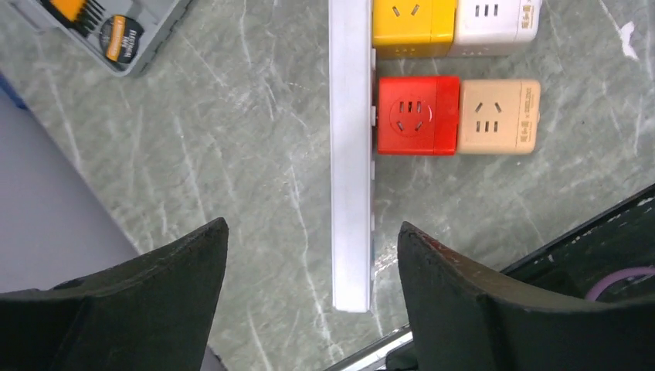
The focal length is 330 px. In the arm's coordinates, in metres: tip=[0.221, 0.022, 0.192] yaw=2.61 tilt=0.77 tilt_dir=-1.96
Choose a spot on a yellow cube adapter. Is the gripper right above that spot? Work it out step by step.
Yellow cube adapter: pixel (412, 25)
Going straight down, the gripper lands at: (338, 193)
Error right in the picture ~ 0.051 m
Error up in the picture ~ 0.124 m
Picture right, in the arm's axes = (cos(yaw), sin(yaw)) = (cos(2.61), sin(2.61)) = (-0.862, 0.507)
Picture up, in the arm's axes = (-sin(yaw), cos(yaw)) = (-0.507, -0.862)
Move = error right * picture right + error up * picture up = 0.051 * (-0.862, 0.507) + 0.124 * (-0.507, -0.862) = (-0.107, -0.081) m
Goal = tip + move = (0.221, 0.022) + (-0.107, -0.081) = (0.114, -0.059) m
Length of the move = sqrt((-0.107)**2 + (-0.081)**2) = 0.134 m
Lined up (within 0.02 m)? 0.134 >= 0.02, so no
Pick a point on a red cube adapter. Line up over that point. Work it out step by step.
Red cube adapter: pixel (417, 100)
Going straight down, the gripper lands at: (338, 193)
Error right in the picture ~ 0.057 m
Error up in the picture ~ 0.071 m
Picture right, in the arm's axes = (cos(yaw), sin(yaw)) = (cos(2.61), sin(2.61)) = (-0.862, 0.507)
Picture up, in the arm's axes = (-sin(yaw), cos(yaw)) = (-0.507, -0.862)
Move = error right * picture right + error up * picture up = 0.057 * (-0.862, 0.507) + 0.071 * (-0.507, -0.862) = (-0.085, -0.032) m
Goal = tip + move = (0.221, 0.022) + (-0.085, -0.032) = (0.136, -0.010) m
Length of the move = sqrt((-0.085)**2 + (-0.032)**2) = 0.091 m
Lined up before moving (within 0.02 m)? 0.091 >= 0.02, so no
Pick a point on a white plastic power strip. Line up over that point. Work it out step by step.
White plastic power strip: pixel (351, 50)
Going straight down, the gripper lands at: (338, 193)
Error right in the picture ~ 0.008 m
Error up in the picture ~ 0.103 m
Picture right, in the arm's axes = (cos(yaw), sin(yaw)) = (cos(2.61), sin(2.61)) = (-0.862, 0.507)
Picture up, in the arm's axes = (-sin(yaw), cos(yaw)) = (-0.507, -0.862)
Move = error right * picture right + error up * picture up = 0.008 * (-0.862, 0.507) + 0.103 * (-0.507, -0.862) = (-0.059, -0.085) m
Goal = tip + move = (0.221, 0.022) + (-0.059, -0.085) = (0.162, -0.063) m
Length of the move = sqrt((-0.059)**2 + (-0.085)**2) = 0.103 m
Lined up before moving (within 0.02 m)? 0.103 >= 0.02, so no
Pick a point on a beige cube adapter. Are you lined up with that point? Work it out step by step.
Beige cube adapter: pixel (499, 102)
Going straight down, the gripper lands at: (338, 193)
Error right in the picture ~ 0.118 m
Error up in the picture ~ 0.069 m
Picture right, in the arm's axes = (cos(yaw), sin(yaw)) = (cos(2.61), sin(2.61)) = (-0.862, 0.507)
Picture up, in the arm's axes = (-sin(yaw), cos(yaw)) = (-0.507, -0.862)
Move = error right * picture right + error up * picture up = 0.118 * (-0.862, 0.507) + 0.069 * (-0.507, -0.862) = (-0.137, 0.000) m
Goal = tip + move = (0.221, 0.022) + (-0.137, 0.000) = (0.084, 0.022) m
Length of the move = sqrt((-0.137)**2 + 0.000**2) = 0.137 m
Lined up (within 0.02 m)? 0.137 >= 0.02, so no
